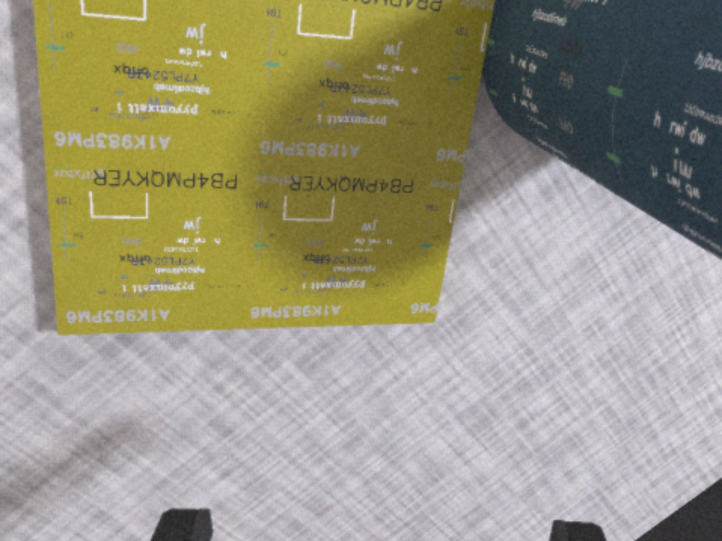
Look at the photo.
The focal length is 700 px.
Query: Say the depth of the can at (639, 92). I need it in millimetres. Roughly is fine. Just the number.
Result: 141
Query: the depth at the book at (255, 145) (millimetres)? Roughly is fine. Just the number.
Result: 199
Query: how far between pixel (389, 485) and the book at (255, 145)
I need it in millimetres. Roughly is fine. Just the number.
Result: 157
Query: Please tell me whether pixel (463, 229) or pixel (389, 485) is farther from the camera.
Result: pixel (389, 485)
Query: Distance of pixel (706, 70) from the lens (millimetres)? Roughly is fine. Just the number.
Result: 125
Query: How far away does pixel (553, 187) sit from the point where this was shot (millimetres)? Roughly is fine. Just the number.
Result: 243
